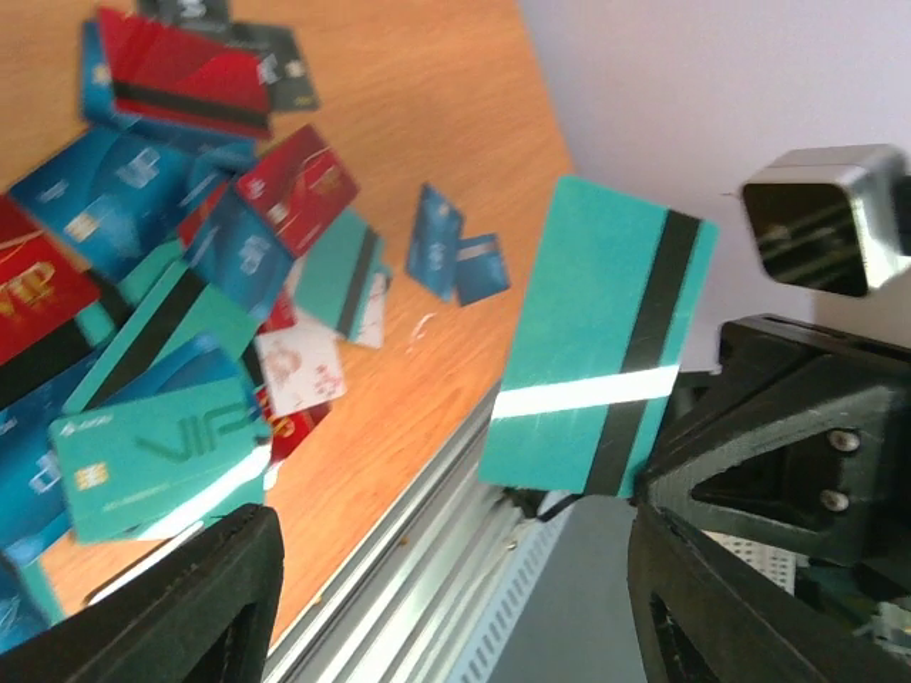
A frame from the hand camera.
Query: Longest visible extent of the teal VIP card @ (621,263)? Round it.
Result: about 8 cm
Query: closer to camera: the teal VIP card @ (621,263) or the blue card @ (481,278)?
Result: the teal VIP card
